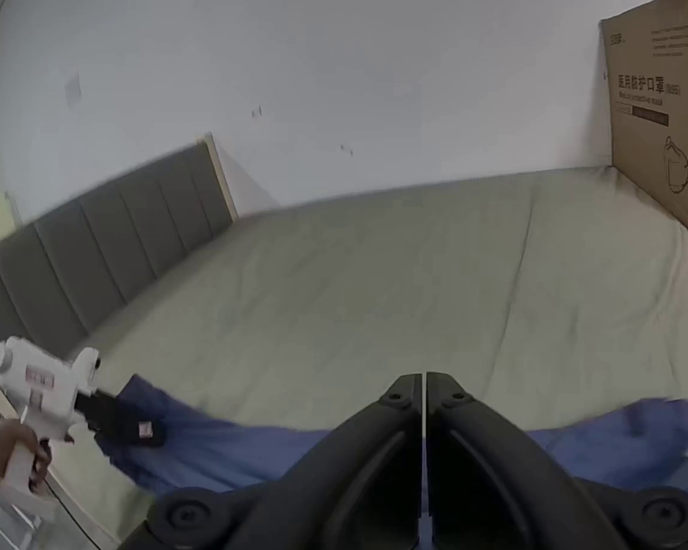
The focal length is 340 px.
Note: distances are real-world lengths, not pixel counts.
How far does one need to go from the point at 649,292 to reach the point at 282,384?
0.551 metres

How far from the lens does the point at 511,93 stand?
2.822 feet

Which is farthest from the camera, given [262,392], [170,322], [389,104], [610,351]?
[389,104]

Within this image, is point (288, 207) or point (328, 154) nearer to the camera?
point (328, 154)

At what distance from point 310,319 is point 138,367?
38.0cm

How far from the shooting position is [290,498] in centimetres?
5.8

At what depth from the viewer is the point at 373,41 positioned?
922 millimetres

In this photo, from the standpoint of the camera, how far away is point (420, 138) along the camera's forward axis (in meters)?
1.046

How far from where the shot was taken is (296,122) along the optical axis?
1.167 metres

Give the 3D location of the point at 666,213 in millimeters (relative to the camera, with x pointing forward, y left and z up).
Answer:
(497, -700, 121)

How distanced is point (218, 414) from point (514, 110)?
1.099 metres

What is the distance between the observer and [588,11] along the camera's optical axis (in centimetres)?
61.5

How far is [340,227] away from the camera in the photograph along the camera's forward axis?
0.939 meters

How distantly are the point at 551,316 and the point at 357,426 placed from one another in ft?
1.388

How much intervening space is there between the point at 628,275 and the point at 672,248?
14.0 cm

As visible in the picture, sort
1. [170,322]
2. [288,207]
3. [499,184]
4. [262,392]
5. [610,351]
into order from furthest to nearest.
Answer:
[288,207] > [499,184] > [170,322] > [262,392] > [610,351]

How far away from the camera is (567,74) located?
756mm

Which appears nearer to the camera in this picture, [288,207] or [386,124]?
[386,124]

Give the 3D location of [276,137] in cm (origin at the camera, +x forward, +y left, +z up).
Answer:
(122.6, 27.7, 51.3)

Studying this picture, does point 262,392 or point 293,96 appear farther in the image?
point 293,96

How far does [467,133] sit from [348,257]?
0.612m

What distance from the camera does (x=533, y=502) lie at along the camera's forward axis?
0.047 m

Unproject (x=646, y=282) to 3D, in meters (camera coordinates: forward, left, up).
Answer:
(0.371, -0.452, -0.025)
